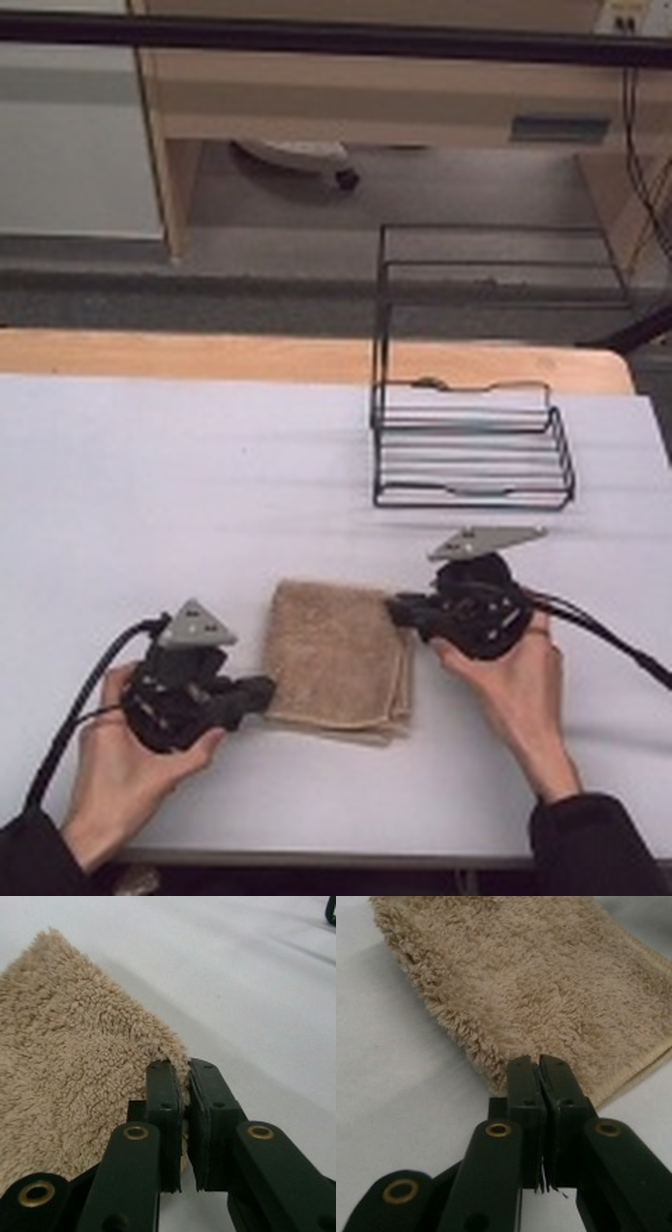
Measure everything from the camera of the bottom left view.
1. Checking: how far is the surface at (313,1007) from my camera right now?
Options: 21 centimetres | 15 centimetres
15 centimetres
2. Based on this photo, what's the distance between the surface at (218,1175) and the towel at (24,1106)?
Options: 8 centimetres | 12 centimetres
8 centimetres
3. how far between the surface at (140,1039) and the surface at (313,1007)
Options: 16 centimetres | 9 centimetres | 5 centimetres
9 centimetres
4. Give me the range from the camera to the towel at (24,1106).
Options: 11 centimetres | 22 centimetres | 6 centimetres | 44 centimetres
11 centimetres
